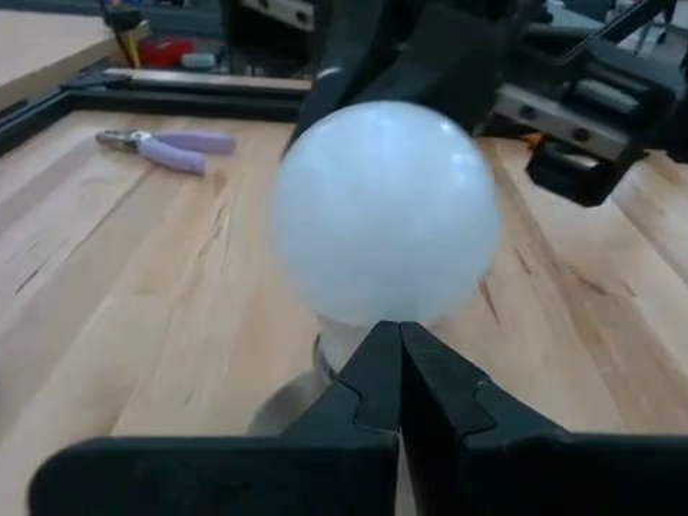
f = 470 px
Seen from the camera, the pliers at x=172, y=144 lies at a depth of 46.8cm.
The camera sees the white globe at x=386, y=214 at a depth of 10.6cm.
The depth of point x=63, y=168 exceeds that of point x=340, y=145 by 31.8cm.
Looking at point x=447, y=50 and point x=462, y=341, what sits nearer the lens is point x=447, y=50.
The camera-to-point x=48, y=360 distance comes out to 24.9cm.
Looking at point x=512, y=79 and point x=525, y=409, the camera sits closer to point x=525, y=409.
